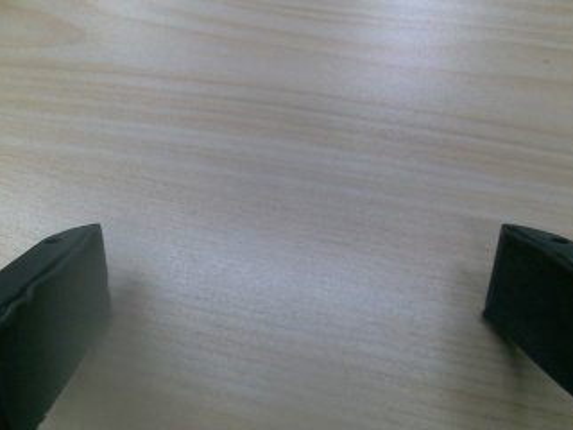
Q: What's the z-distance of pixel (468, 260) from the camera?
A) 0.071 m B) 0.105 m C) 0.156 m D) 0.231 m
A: B
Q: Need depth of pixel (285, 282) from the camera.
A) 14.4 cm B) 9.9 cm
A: B
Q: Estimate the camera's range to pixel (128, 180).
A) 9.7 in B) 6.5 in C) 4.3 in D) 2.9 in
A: C
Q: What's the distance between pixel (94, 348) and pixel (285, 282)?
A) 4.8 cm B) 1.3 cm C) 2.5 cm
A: A
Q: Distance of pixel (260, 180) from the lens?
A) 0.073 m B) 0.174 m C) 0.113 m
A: C
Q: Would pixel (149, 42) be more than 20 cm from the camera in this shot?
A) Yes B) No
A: B
